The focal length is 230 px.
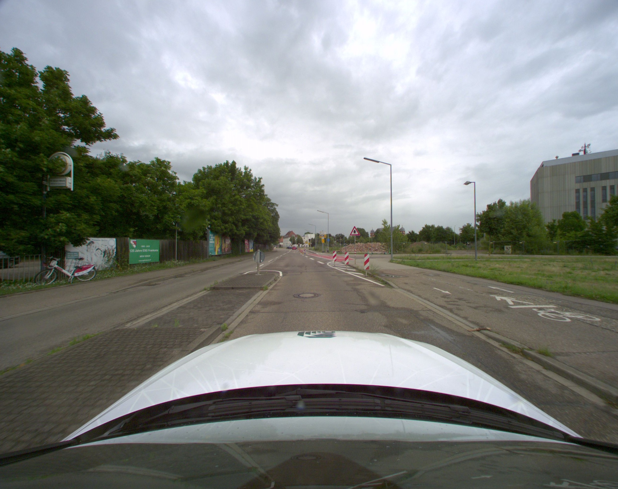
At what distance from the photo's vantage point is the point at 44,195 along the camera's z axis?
9.36 m

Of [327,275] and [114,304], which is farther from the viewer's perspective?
[327,275]

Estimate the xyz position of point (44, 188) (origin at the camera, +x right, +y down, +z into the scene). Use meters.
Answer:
(-11.97, -2.41, 10.31)

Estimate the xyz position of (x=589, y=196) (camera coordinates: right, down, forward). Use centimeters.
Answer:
(7288, -1202, 6110)

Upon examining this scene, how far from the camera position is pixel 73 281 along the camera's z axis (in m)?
9.33

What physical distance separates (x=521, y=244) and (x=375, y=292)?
41.7m

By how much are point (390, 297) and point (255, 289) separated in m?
4.52

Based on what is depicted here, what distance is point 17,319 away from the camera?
17.0ft

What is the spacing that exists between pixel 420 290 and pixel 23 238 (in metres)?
14.0

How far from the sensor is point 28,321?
16.4 ft

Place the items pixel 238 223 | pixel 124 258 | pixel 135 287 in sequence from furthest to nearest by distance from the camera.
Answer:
pixel 238 223 > pixel 124 258 > pixel 135 287

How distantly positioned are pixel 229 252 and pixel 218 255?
3.52 m

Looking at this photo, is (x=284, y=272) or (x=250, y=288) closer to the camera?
(x=250, y=288)

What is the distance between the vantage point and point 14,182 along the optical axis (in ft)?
25.9

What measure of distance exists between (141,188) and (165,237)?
3735 millimetres

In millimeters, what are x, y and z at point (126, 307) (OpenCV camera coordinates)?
(-4894, 1650, 6040)

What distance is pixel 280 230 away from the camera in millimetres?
62276

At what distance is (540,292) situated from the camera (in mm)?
6598

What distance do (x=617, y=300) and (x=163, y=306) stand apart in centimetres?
1103

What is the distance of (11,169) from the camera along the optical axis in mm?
9093

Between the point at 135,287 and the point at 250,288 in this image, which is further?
the point at 135,287

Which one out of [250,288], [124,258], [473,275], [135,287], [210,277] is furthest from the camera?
[124,258]

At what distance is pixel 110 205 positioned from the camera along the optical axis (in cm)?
1216
